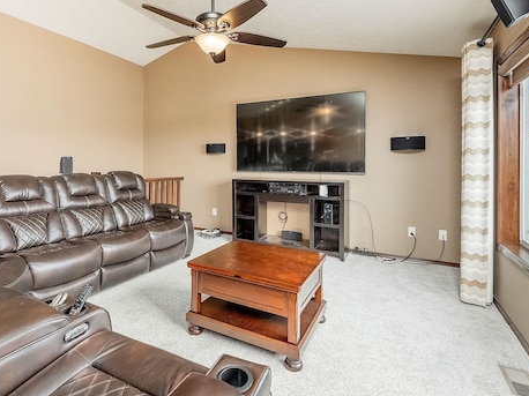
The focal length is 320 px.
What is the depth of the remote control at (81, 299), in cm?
146.5
